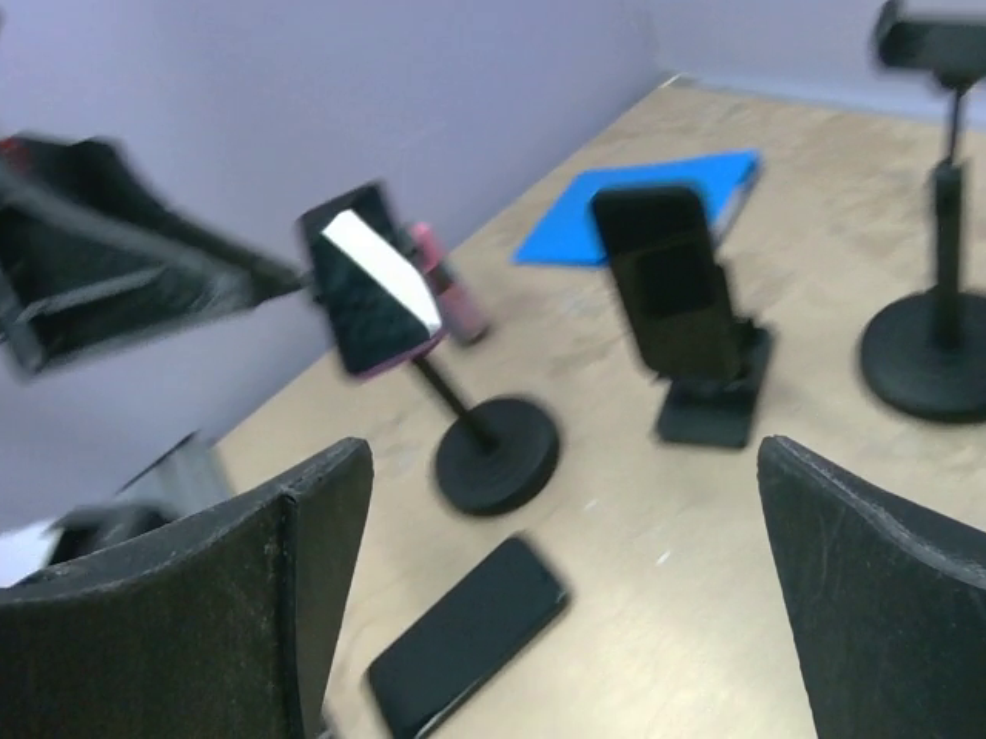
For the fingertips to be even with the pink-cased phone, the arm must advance 9.4 in.
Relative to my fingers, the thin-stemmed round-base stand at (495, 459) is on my left.
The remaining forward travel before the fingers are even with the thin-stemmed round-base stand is 7.7 in.
